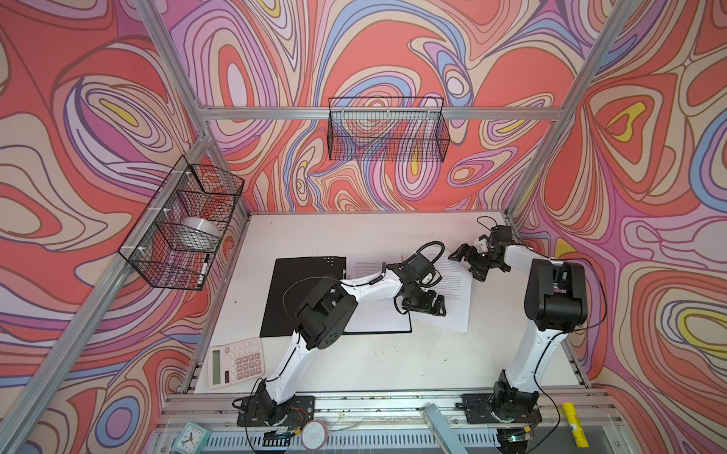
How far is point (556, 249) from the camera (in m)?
0.998
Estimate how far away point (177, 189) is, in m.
0.763
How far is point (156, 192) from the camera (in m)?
0.692
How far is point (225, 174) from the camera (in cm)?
85.3
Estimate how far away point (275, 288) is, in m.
1.005
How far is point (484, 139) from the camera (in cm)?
102.8
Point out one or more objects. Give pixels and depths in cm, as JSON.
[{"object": "pink white calculator", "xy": [230, 363], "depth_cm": 80.3}, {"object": "white tape roll in basket", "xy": [202, 225], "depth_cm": 73.9}, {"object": "grey metal bar front", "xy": [436, 419], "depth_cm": 70.4}, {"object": "pink tape roll", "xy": [312, 430], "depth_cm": 68.1}, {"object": "green alarm clock", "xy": [196, 436], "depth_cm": 69.1}]
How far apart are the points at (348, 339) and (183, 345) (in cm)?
50.0
